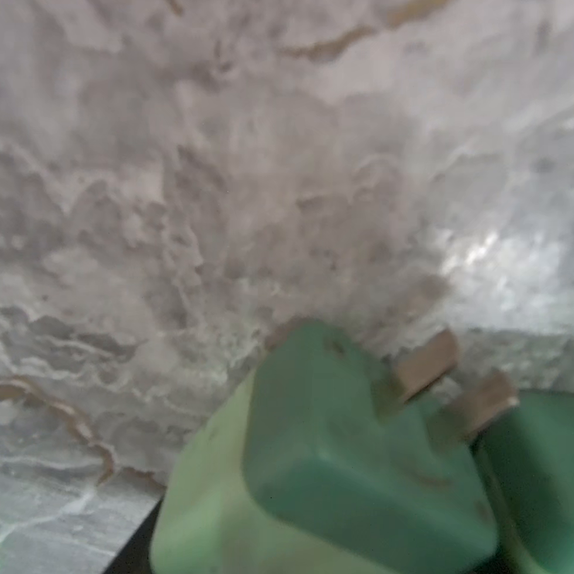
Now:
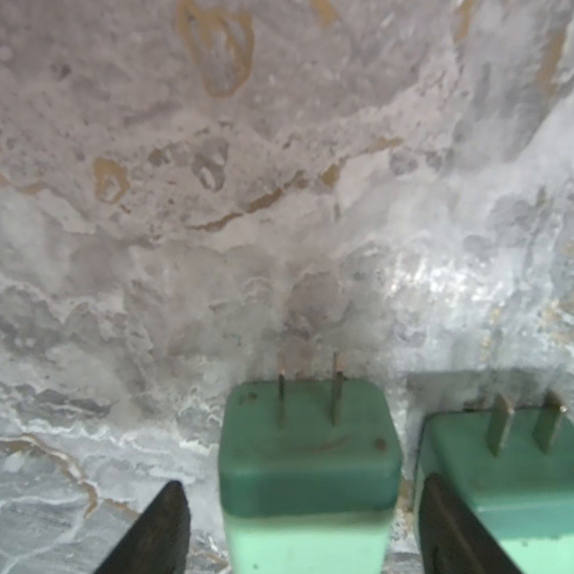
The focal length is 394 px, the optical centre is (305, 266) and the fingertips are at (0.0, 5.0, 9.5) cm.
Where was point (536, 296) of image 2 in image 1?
out of view
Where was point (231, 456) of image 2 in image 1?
[321, 430]
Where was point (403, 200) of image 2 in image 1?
out of view
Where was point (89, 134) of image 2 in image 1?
out of view
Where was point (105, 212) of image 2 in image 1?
[139, 9]
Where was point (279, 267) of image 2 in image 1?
[420, 139]
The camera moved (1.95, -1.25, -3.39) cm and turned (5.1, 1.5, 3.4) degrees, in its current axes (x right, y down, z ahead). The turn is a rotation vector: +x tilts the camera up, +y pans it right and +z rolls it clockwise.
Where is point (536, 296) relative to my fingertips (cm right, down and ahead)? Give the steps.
Match in image 1: out of view, so can't triangulate
Depth ≈ 9.7 cm
Right of the camera = (x − centre x) × depth / focal length = (536 − 305) × 9.7 / 394 = 5.7 cm
Down from the camera = (y − centre y) × depth / focal length = (296 − 266) × 9.7 / 394 = 0.7 cm
From the fingertips = (right, down, depth) − fingertips = (5.7, 0.7, 9.7) − (0.0, 5.0, 9.5) = (5.7, -4.3, 0.2) cm
If I closed now, would that point be between the fingertips? no
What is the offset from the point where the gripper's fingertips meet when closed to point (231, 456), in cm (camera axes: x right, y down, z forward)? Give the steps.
Match in image 1: (321, 430)
Lens distortion: small
With the camera's turn undone = (321, 430) rotated by (-5.1, -1.5, -3.4) degrees = (322, 472)
Parallax in x = 322 − 231 = 91 px
Pixels from centre = 322 − 305 = 17 px
Depth = (focal length × move right − pixels from centre × move ahead) / parallax = (394 × 1.95 − 17 × (-3.39)) / 91 = (768.3 − (-57.63)) / 91 = 825.93 / 91 = 9.1 cm
Right of the camera ≈ -1.7 cm
Down from the camera ≈ 4.1 cm
From the fingertips = (right, down, depth) − fingertips = (-1.7, 4.1, 9.1) − (0.0, 5.0, 9.5) = (-1.7, -0.9, -0.4) cm
If I closed now, would that point be between the fingertips? maybe
